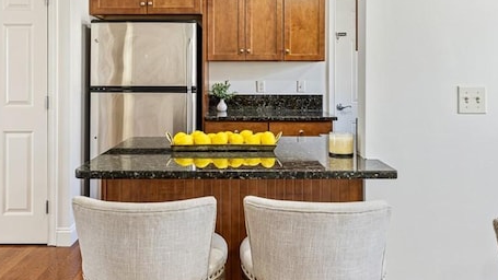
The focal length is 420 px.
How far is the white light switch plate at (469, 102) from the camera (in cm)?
179.3
